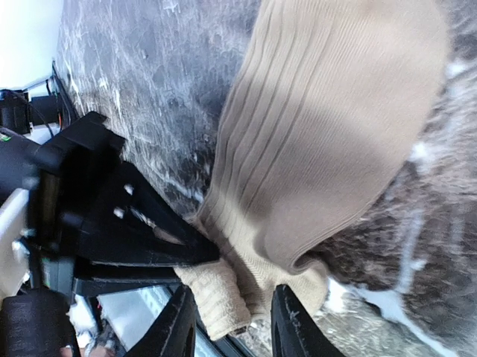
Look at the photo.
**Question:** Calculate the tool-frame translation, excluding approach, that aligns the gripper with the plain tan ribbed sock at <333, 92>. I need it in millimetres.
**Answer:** Move 38 mm right and 79 mm up.

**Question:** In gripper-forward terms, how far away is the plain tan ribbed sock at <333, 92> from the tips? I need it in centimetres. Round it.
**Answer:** That'd be 3 cm.

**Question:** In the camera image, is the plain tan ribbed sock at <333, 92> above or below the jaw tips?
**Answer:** The plain tan ribbed sock at <333, 92> appears above the jaw tips in the camera image.

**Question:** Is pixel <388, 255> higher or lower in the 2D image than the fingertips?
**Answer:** In the 2D image, pixel <388, 255> appears higher than the fingertips.

